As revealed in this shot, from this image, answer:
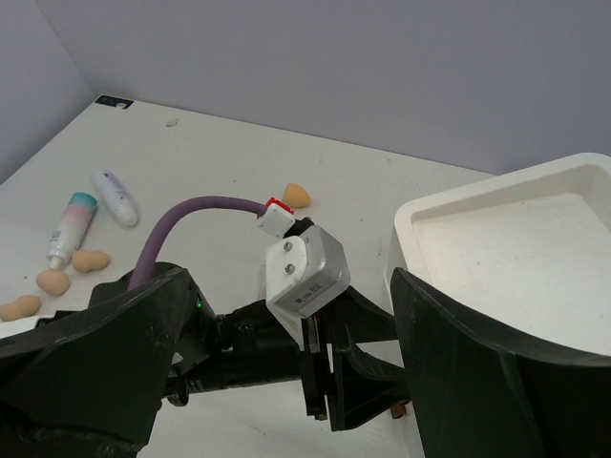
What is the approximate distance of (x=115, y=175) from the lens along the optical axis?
0.789 metres

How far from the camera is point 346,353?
0.766 feet

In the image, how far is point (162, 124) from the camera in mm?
874

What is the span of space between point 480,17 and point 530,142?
0.224 meters

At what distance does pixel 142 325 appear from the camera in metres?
0.107

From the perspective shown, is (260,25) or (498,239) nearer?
(498,239)

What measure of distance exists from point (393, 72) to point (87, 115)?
76.2 centimetres

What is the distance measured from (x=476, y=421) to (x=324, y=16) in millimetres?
640

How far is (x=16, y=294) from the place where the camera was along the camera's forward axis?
64.0 centimetres

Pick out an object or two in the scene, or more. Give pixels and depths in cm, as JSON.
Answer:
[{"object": "tubes", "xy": [115, 196], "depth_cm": 69.7}, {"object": "bin", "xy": [535, 239], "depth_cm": 32.1}]

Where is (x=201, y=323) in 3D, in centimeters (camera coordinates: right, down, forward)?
(-6.2, 5.4, 22.4)

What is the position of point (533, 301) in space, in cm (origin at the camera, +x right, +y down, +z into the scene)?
(17.9, 5.2, 29.2)

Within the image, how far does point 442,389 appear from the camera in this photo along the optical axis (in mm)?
96

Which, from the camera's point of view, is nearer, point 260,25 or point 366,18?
point 366,18

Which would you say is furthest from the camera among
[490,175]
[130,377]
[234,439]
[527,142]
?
[490,175]

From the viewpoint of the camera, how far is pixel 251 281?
607 millimetres

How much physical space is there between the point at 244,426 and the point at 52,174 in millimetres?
698

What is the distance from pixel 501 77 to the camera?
1.811ft
